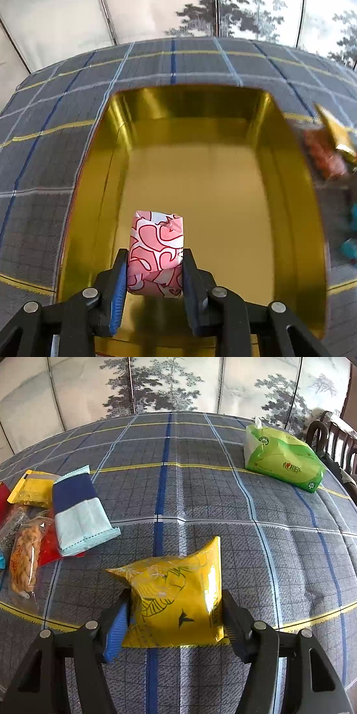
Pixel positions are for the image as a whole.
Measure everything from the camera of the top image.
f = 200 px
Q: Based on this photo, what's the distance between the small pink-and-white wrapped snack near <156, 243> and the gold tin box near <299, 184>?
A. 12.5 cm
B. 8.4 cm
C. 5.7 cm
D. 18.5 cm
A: A
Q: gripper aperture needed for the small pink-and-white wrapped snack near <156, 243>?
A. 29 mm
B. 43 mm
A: A
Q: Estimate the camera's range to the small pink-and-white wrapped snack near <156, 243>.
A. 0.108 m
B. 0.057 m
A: A
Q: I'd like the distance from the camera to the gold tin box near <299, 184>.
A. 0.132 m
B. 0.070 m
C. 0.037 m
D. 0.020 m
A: A
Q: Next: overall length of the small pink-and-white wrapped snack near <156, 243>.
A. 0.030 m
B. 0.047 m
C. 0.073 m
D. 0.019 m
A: B
